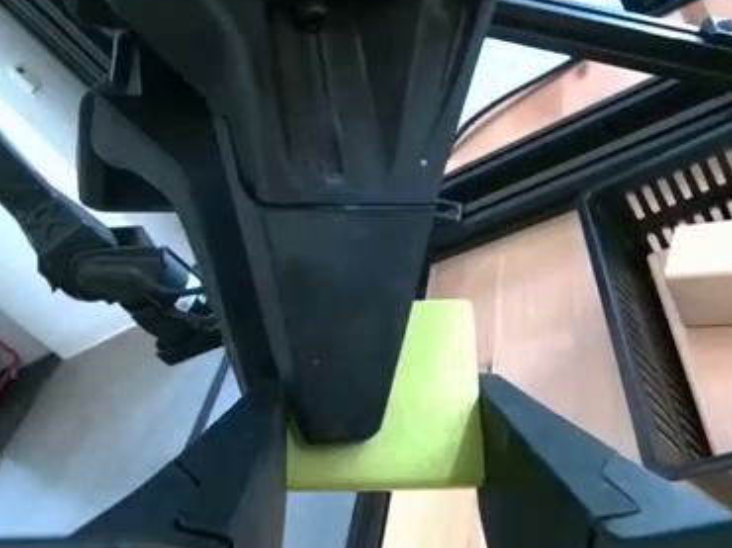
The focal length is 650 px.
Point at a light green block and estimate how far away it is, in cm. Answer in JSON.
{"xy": [422, 454], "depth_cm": 9.6}
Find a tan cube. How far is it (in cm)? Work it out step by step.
Pixel: (721, 277)
Edges: (717, 223), (721, 326)
Size in the image = √((721 − 717)² + (326 − 223)²) = 103 px
True size ≈ 4.0 cm
Distance = focal length × true size / size in the image = 650 × 4.0 / 103 = 25.2 cm
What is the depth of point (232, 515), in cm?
6.5
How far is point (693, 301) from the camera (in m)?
0.249
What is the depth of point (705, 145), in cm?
27.7
